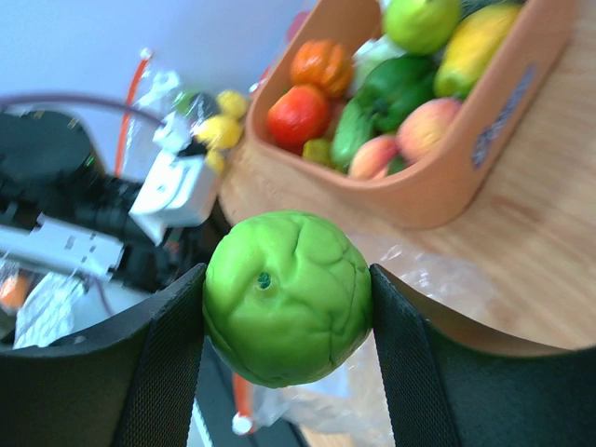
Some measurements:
<question>In terms of depth, which comes first from the camera: the green fruit at [286, 298] or the spot at pixel [201, 409]? Format: JSON</question>
<answer>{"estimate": "green fruit at [286, 298]"}</answer>
<question>Is it the case that the spot at pixel [446, 278] is closer to the camera than the spot at pixel [91, 167]? Format: JSON</question>
<answer>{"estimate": false}</answer>
<question>depth of the spot at pixel [216, 387]
Answer in inches. Format: JSON</question>
<answer>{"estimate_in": 20.9}</answer>
<question>How far from the camera would you say the spot at pixel [388, 99] is? Answer in inches. Format: JSON</question>
<answer>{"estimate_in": 14.9}</answer>
<question>How far is the spot at pixel [142, 328] from me, looking through this camera? Answer in inches. Format: JSON</question>
<answer>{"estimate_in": 3.2}</answer>
